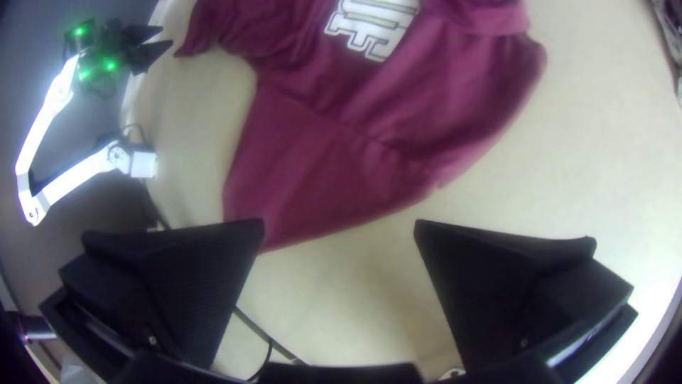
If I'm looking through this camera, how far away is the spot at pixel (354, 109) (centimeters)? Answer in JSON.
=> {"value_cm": 20.7}
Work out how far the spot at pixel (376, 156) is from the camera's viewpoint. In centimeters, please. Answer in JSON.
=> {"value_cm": 19.9}
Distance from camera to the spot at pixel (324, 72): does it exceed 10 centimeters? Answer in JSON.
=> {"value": true}
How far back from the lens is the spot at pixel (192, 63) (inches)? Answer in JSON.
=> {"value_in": 14.4}
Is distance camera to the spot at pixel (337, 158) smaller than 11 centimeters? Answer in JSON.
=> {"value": false}
